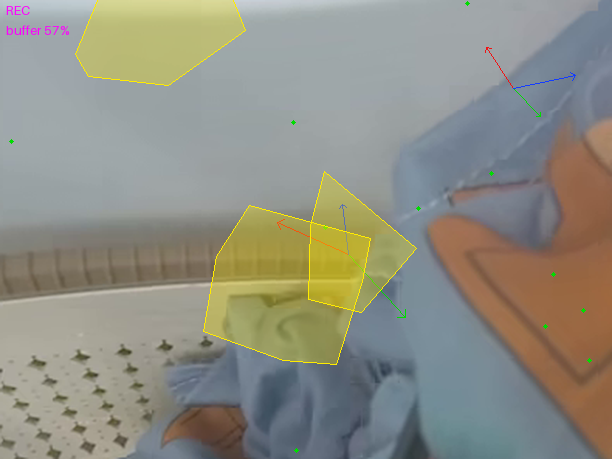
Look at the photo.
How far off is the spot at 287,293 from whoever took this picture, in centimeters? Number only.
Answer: 24.8
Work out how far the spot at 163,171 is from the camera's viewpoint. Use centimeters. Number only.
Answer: 21.8
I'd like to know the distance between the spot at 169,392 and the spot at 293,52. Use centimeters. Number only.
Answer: 16.4
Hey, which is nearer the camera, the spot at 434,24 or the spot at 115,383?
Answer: spot at 434,24
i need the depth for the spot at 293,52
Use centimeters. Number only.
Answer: 17.7
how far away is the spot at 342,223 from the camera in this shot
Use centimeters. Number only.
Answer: 26.0
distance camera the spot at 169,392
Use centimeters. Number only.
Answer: 29.9
